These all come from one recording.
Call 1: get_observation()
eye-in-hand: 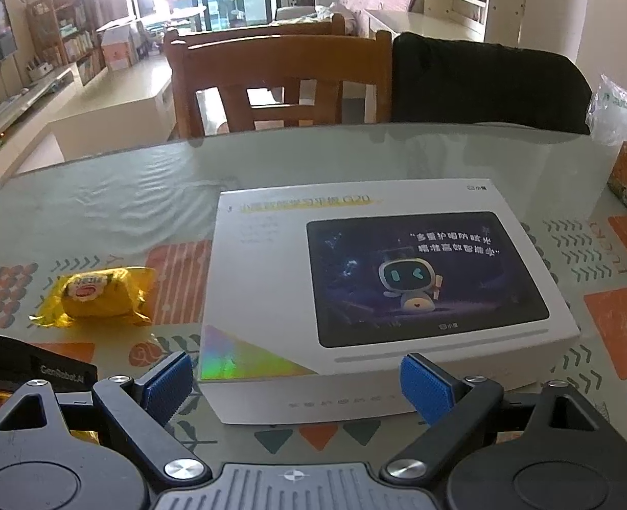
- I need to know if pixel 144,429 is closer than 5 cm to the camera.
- no
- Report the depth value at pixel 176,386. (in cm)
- 10.9 cm
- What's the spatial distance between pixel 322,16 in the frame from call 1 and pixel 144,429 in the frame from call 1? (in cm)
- 281.4 cm
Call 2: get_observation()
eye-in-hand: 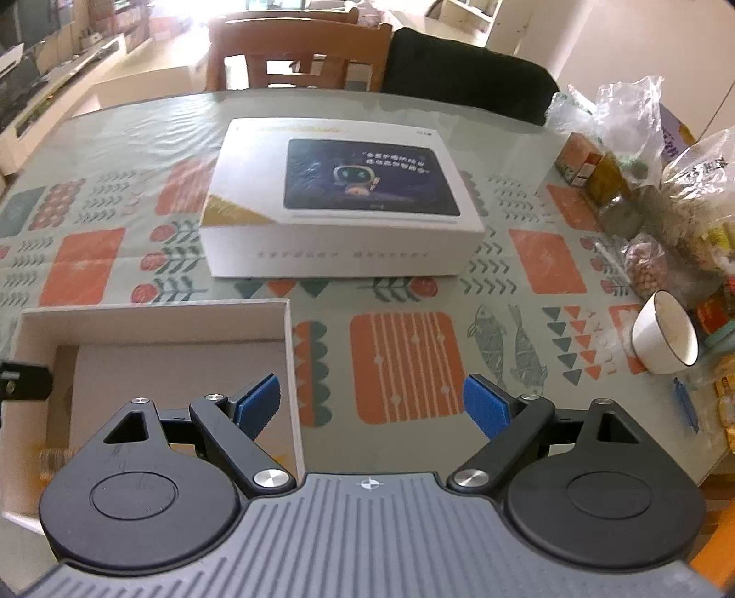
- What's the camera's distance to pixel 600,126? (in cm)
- 40.8 cm
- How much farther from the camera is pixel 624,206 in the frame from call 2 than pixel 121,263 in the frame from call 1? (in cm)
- 7.6 cm
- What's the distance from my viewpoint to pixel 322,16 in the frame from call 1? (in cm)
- 229.4 cm
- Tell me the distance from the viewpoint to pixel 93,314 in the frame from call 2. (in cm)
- 19.7 cm
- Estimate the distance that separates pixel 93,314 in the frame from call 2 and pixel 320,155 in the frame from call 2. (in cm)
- 25.4 cm
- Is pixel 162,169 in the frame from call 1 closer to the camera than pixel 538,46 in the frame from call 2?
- yes
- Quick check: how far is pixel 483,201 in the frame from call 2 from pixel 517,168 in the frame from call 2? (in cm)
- 14.5 cm
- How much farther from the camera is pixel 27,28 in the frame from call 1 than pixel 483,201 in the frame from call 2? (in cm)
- 186.5 cm
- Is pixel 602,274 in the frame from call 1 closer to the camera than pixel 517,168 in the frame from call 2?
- yes
